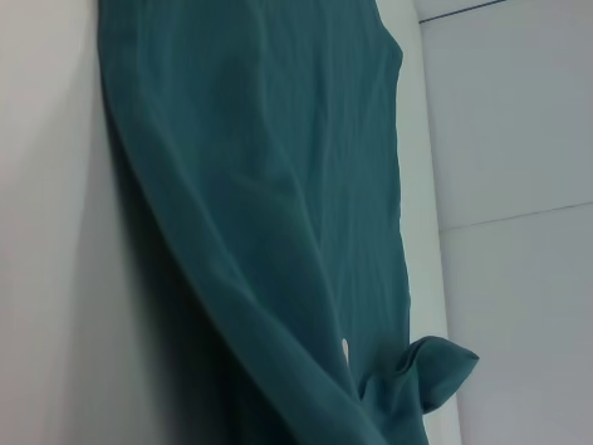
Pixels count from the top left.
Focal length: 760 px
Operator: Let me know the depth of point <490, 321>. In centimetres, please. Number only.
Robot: 97.3
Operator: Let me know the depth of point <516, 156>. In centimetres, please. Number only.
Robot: 106.8
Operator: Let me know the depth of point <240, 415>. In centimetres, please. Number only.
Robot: 29.6
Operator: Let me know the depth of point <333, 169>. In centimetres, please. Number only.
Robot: 50.0
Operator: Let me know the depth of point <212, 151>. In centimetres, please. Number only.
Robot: 30.1
